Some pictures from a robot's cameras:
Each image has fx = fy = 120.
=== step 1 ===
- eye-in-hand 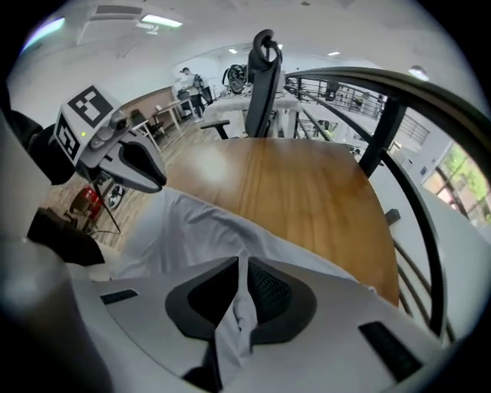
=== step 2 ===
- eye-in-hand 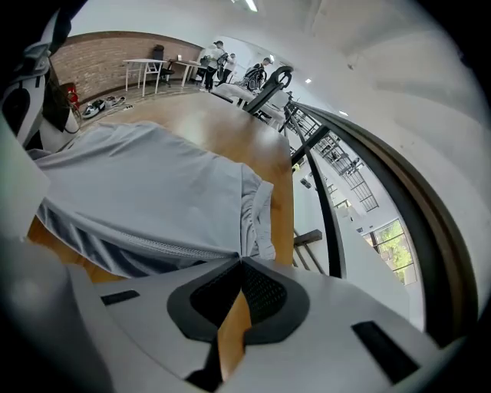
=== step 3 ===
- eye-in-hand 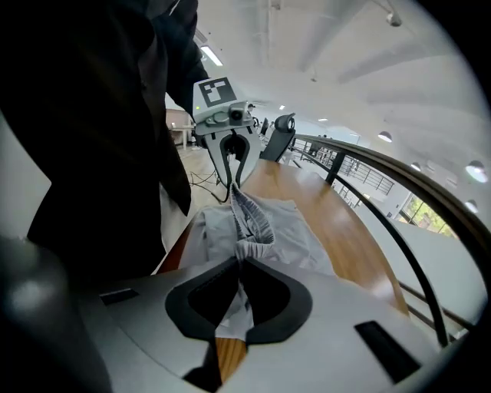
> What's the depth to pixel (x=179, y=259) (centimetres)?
17.0 cm
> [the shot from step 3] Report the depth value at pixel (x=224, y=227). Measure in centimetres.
23.4 cm
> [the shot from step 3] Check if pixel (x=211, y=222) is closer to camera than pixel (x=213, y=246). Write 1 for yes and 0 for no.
0
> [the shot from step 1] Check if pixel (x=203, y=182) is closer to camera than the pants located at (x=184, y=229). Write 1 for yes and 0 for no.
0
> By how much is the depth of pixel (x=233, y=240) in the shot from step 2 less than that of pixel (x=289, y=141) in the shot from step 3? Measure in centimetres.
64.5 cm
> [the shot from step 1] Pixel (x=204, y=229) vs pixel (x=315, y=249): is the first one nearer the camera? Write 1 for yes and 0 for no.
0
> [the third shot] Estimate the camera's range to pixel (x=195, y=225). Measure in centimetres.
23.3 cm
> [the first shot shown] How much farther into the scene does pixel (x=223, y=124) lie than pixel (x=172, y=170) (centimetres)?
47.5 cm
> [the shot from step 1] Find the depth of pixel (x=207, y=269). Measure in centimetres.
7.7 cm
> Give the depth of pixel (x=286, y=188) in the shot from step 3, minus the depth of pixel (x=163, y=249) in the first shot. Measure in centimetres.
26.8 cm
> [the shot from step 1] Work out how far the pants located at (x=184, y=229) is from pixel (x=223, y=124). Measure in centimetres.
92.0 cm
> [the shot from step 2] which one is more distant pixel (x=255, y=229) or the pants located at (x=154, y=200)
Pixel (x=255, y=229)
